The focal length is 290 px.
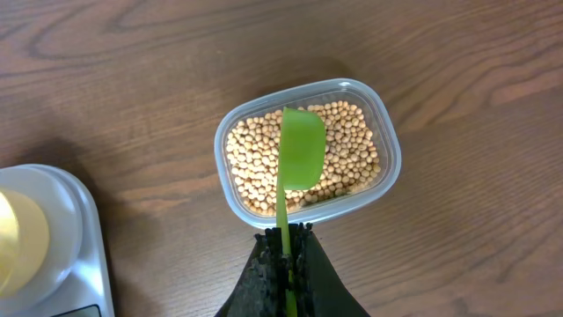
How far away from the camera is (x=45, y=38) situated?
366 mm

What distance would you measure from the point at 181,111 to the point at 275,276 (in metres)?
0.30

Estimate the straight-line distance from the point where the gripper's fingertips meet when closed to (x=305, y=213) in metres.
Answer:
0.15

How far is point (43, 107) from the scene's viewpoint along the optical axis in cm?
34.7

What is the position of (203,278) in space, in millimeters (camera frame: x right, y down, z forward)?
(-81, 130, 305)

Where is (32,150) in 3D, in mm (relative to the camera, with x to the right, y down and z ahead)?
(-293, -8, 337)

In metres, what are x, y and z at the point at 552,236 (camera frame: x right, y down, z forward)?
(0.294, 0.085, 0.304)

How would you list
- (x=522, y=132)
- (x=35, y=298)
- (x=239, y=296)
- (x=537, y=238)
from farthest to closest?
1. (x=522, y=132)
2. (x=537, y=238)
3. (x=35, y=298)
4. (x=239, y=296)

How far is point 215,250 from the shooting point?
1.019ft

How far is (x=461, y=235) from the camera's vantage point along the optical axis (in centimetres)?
30.7

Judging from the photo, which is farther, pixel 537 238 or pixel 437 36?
pixel 437 36

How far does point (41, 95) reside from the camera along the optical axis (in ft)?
1.15

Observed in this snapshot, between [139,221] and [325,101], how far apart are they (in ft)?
0.79

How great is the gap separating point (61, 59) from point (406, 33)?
1.439 ft

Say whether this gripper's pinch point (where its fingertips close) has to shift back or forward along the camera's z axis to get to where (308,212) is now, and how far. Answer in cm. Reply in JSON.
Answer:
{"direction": "forward", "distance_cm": 15.2}

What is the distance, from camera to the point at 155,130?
338 mm

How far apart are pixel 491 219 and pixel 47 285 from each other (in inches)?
18.18

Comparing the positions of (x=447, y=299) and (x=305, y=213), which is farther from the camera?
(x=447, y=299)

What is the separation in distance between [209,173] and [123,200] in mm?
103

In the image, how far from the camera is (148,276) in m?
0.31

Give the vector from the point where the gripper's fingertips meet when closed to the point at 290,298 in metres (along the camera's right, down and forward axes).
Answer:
(0.003, -0.005, -0.034)

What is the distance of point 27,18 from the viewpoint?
0.37 m

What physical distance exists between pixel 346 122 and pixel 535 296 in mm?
267

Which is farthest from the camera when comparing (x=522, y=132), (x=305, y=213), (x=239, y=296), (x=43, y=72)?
(x=43, y=72)

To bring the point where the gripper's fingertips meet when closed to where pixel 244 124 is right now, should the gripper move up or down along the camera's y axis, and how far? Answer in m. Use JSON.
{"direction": "up", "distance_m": 0.066}

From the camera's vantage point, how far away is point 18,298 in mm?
270
